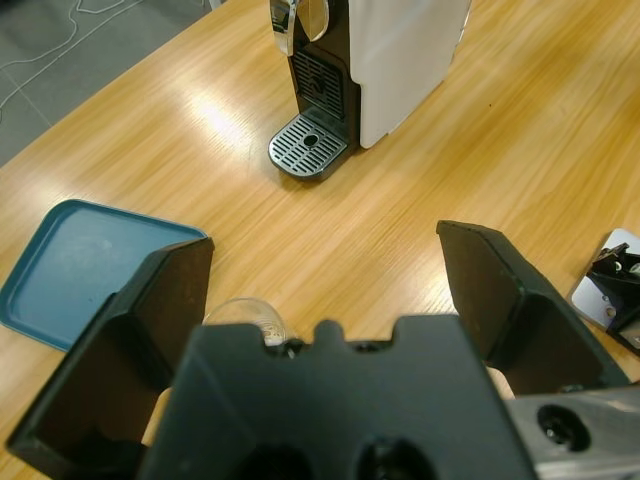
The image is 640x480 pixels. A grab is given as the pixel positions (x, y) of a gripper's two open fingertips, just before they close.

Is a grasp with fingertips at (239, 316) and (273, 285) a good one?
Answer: No

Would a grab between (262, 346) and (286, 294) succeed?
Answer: Yes

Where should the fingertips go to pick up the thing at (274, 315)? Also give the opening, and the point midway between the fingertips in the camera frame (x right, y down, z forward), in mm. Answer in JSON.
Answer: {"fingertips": [[259, 336], [290, 304]], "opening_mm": 46, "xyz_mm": [-54, 64, 313]}

